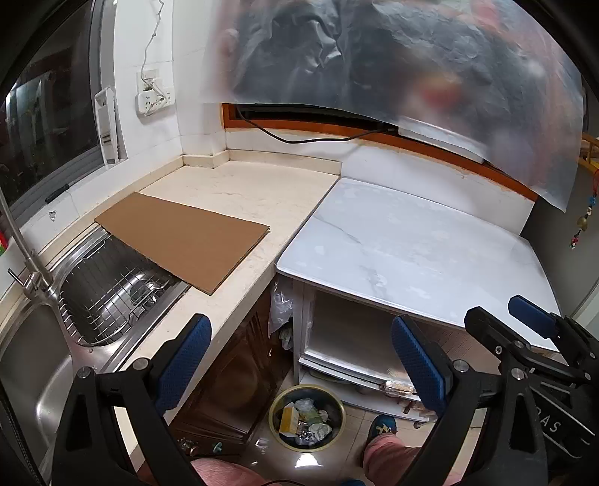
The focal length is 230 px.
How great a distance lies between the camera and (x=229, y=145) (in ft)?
2.317

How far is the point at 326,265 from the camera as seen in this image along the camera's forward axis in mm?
352

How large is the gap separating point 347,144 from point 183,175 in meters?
0.515

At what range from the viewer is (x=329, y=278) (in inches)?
13.07

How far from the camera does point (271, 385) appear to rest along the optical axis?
2.205ft

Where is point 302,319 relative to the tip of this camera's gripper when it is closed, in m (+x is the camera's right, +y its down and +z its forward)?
(0.009, 0.099, 0.322)

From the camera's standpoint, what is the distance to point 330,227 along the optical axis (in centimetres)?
42.8

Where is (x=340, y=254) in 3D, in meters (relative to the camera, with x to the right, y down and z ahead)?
(0.068, 0.003, 0.372)

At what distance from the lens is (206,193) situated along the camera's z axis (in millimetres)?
536

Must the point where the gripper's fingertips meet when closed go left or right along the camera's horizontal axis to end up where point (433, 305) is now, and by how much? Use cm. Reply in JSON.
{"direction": "right", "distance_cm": 19.8}

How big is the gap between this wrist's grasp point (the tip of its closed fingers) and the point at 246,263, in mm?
234

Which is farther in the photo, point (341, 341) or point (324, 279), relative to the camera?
point (341, 341)

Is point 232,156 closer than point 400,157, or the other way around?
point 400,157

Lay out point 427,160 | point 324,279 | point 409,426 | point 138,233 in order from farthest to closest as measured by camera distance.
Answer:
point 409,426 → point 427,160 → point 138,233 → point 324,279

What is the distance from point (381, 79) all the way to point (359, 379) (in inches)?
29.19

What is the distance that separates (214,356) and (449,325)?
1.065 feet

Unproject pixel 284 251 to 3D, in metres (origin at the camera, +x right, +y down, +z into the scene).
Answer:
(-0.022, -0.001, 0.374)

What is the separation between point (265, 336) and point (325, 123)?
55.1cm

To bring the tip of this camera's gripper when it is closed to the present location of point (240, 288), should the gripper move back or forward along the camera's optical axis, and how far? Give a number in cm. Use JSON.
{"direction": "forward", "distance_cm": 18.1}

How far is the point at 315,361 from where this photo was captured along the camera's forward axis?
0.558m

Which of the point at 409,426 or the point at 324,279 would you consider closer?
the point at 324,279

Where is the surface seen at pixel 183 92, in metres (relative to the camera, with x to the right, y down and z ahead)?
(-0.374, -0.523, 0.550)

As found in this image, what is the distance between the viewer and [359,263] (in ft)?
1.167

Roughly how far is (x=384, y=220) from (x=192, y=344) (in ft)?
1.449

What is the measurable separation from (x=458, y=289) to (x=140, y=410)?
40.7 cm

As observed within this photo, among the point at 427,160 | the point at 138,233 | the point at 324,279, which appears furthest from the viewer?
the point at 427,160

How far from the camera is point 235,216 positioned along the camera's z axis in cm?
45.3
